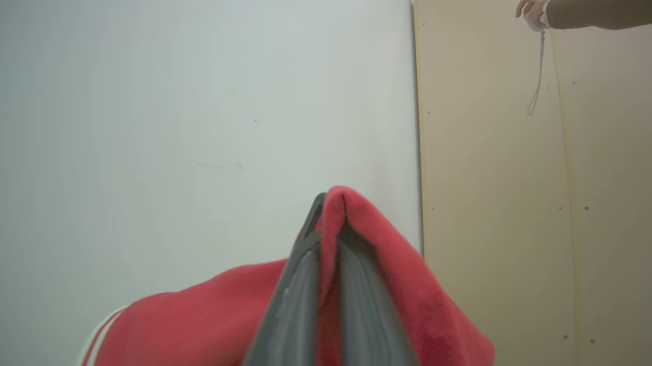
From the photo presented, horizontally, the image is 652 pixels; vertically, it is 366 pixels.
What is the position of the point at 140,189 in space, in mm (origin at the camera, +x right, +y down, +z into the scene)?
(-286, -7, 384)

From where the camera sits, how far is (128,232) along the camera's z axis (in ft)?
1.219

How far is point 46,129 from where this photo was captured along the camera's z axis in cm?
30.7

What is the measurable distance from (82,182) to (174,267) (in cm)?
18.0

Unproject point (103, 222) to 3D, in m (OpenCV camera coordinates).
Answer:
(-0.319, 0.042, 0.351)

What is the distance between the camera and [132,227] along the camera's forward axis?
37.5 cm

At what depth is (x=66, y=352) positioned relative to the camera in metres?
0.309

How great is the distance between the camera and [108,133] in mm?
356

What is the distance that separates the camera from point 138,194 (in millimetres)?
382

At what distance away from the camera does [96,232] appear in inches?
13.55

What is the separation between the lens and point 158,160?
1.309 ft

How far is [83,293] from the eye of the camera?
0.329 m

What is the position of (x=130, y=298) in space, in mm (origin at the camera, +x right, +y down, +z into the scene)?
(-294, 159, 369)
